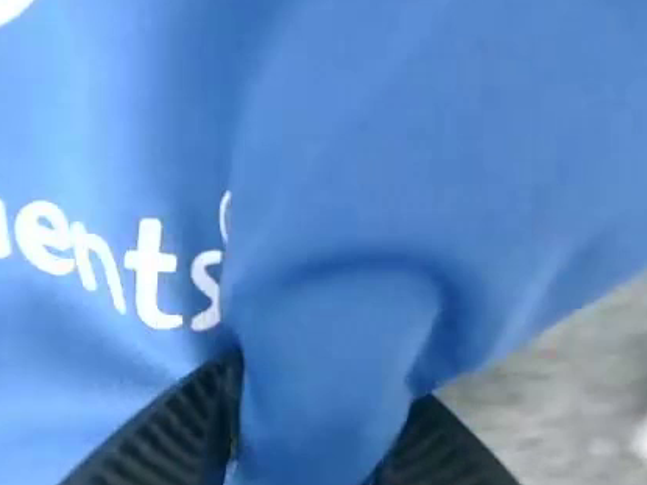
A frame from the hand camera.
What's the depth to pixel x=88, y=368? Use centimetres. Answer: Judging by eye, pixel x=88, y=368 is 14.5cm from the camera.
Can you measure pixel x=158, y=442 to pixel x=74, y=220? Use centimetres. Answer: The real-world distance between pixel x=158, y=442 and pixel x=74, y=220 is approximately 4.9cm.
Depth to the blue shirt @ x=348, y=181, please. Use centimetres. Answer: From the lens, the blue shirt @ x=348, y=181 is about 11.8cm away.
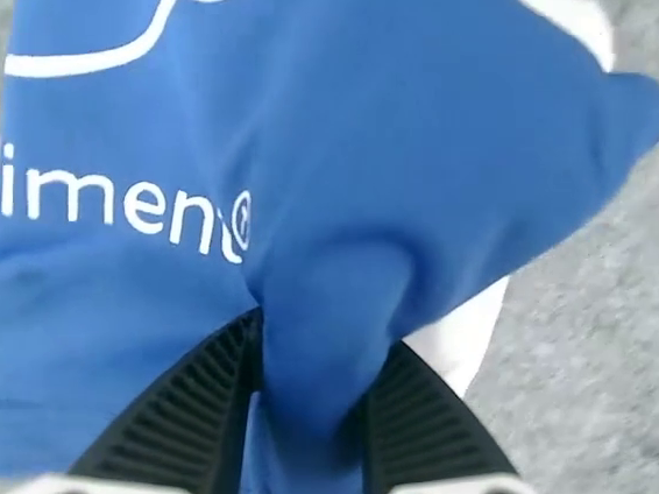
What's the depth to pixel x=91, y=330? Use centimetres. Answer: Judging by eye, pixel x=91, y=330 is 14.2cm from the camera.
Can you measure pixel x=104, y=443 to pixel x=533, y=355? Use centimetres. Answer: The real-world distance between pixel x=104, y=443 and pixel x=533, y=355 is approximately 16.3cm.
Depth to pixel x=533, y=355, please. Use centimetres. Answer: From the lens, pixel x=533, y=355 is about 20.1cm away.
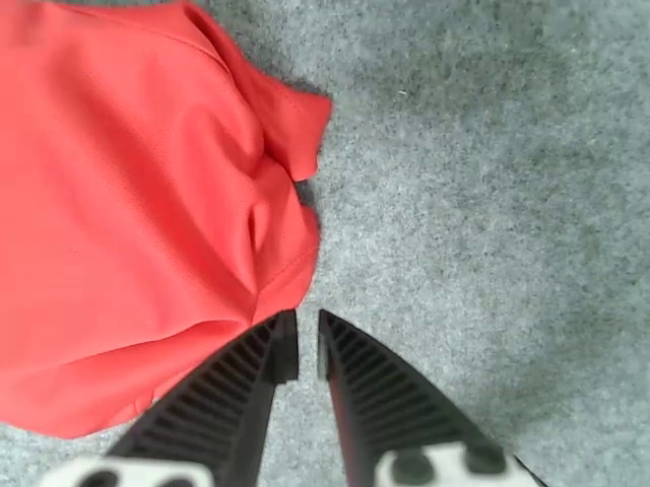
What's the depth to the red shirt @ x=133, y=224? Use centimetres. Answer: Judging by eye, the red shirt @ x=133, y=224 is 15.6cm from the camera.
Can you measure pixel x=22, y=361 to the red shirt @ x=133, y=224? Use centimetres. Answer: The real-world distance between pixel x=22, y=361 and the red shirt @ x=133, y=224 is approximately 7.3cm.
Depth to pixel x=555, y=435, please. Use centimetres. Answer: From the lens, pixel x=555, y=435 is about 24.9cm away.
